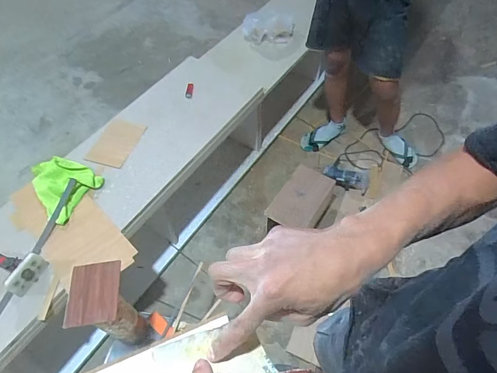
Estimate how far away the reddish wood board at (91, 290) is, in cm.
78.6
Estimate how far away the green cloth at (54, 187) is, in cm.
121.5
